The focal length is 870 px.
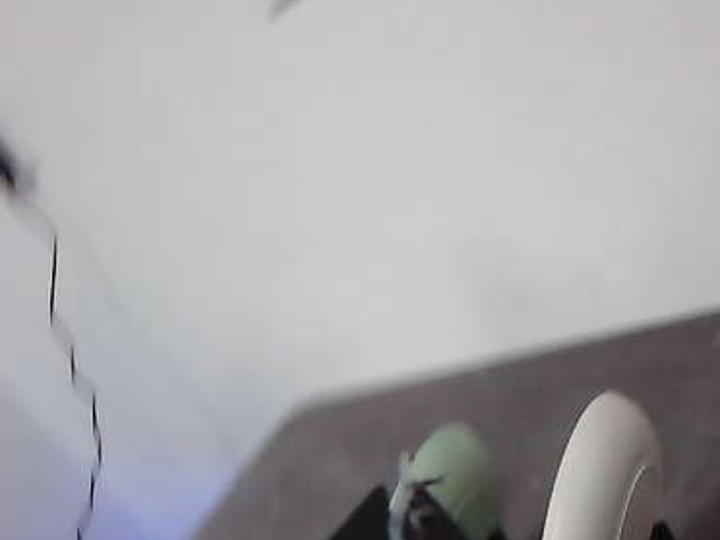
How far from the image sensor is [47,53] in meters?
1.048

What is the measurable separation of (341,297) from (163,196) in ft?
0.827

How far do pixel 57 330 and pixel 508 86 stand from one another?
867 millimetres

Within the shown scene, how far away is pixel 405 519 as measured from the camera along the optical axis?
114 mm

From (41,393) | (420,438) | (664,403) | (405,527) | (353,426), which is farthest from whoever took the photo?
(41,393)

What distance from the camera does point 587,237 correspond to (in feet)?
2.811

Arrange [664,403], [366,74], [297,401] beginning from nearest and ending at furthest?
[664,403] < [366,74] < [297,401]

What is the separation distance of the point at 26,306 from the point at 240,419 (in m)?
0.387

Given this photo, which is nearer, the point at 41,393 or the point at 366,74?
the point at 366,74

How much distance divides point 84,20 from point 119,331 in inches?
18.60

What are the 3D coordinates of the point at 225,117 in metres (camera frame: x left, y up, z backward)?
(0.147, 0.167, -0.983)

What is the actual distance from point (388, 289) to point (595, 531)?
1.927ft

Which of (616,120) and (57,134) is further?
(57,134)

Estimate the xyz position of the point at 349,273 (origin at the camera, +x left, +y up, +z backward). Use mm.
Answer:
(12, -5, -1027)

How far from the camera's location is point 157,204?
3.623 ft

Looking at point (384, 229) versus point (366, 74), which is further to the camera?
point (384, 229)

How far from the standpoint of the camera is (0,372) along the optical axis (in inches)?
60.34

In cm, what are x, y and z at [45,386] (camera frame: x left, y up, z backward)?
(52.9, -19.7, -149.1)

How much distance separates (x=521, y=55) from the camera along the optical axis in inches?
30.92

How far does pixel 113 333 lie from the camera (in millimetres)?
1304

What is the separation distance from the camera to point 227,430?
130.7cm

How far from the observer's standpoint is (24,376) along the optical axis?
150.5cm

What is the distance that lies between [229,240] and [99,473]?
69.1 centimetres
